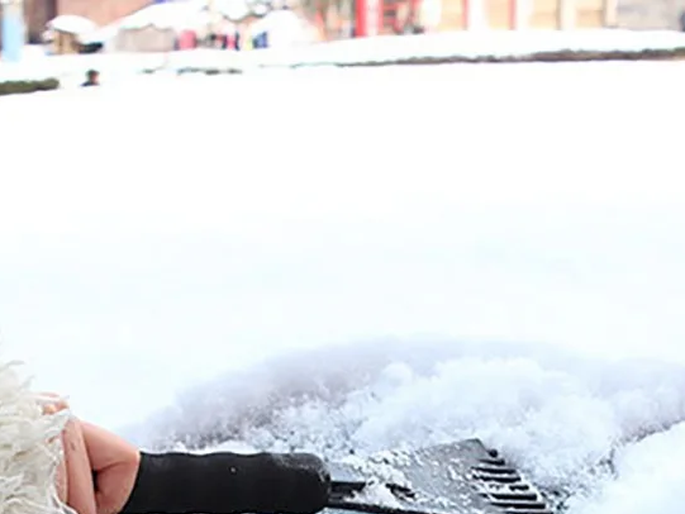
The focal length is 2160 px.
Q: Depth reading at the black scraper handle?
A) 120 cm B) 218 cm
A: A)
